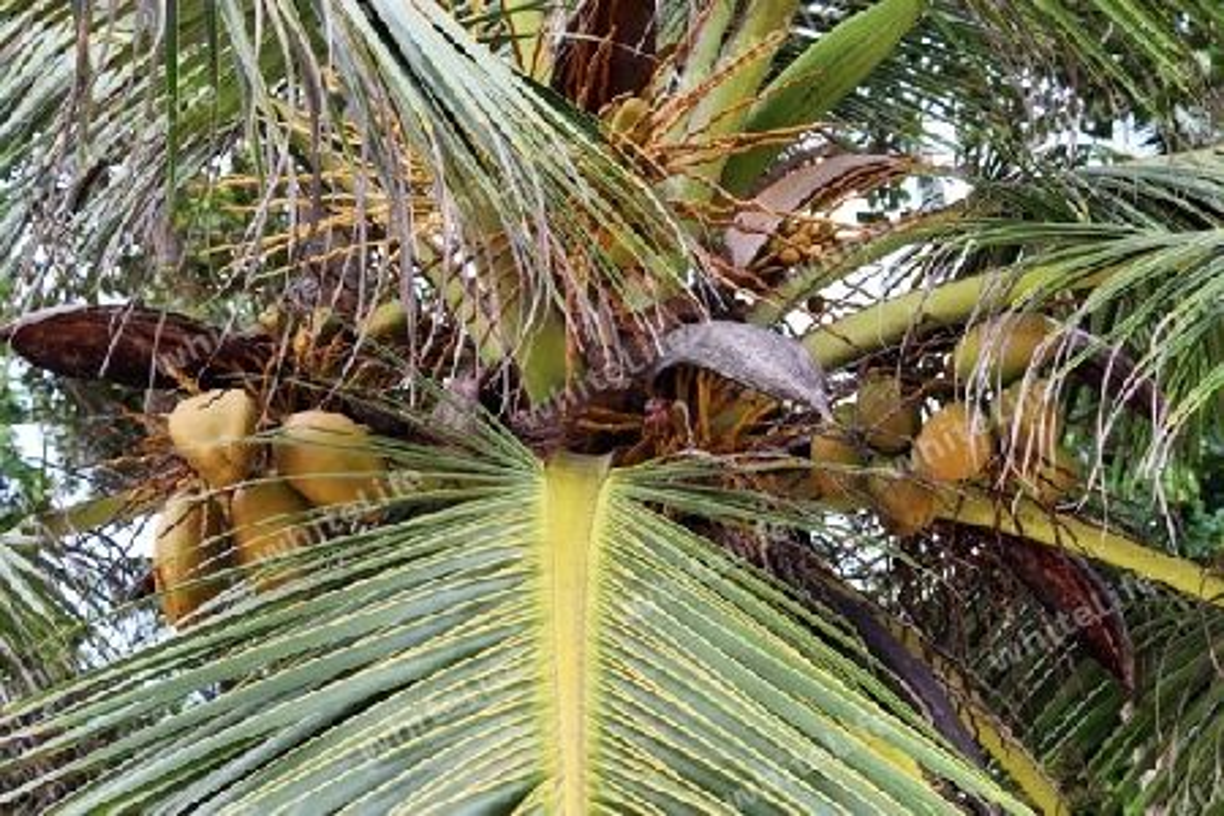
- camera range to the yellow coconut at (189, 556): 4678 millimetres
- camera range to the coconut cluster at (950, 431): 4849 millimetres
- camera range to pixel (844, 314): 5190 millimetres
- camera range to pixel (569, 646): 4019 millimetres
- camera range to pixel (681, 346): 4664 millimetres
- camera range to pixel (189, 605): 4726 millimetres
